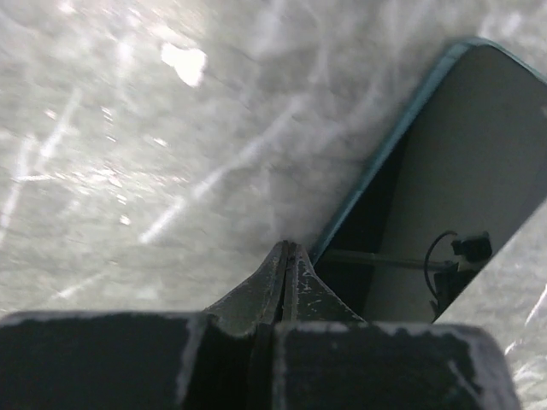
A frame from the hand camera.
**Question:** how far is it the bench @ <73, 154> to the phone @ <474, 171>
A. 0.144 metres B. 0.034 metres C. 0.070 metres
**Answer:** A. 0.144 metres

**Question:** Estimate the true distance between the surface at <172, 18> and the surface at <347, 45>.
A. 0.053 metres B. 0.024 metres C. 0.011 metres
**Answer:** A. 0.053 metres

**Question:** Is the camera more than 0.09 metres away from the bench @ <73, 154>?
A. Yes B. No
**Answer:** A. Yes

**Question:** What's the distance to the phone @ <474, 171> from the camera position?
A. 0.136 metres B. 0.083 metres C. 0.050 metres D. 0.030 metres
**Answer:** A. 0.136 metres

**Question:** What is the direct line distance between the surface at <183, 110> and the surface at <29, 41>?
A. 0.075 metres B. 0.016 metres C. 0.045 metres D. 0.027 metres
**Answer:** C. 0.045 metres

**Question:** Is the surface at <139, 354> farther from the camera than the surface at <183, 110>?
A. No B. Yes
**Answer:** A. No

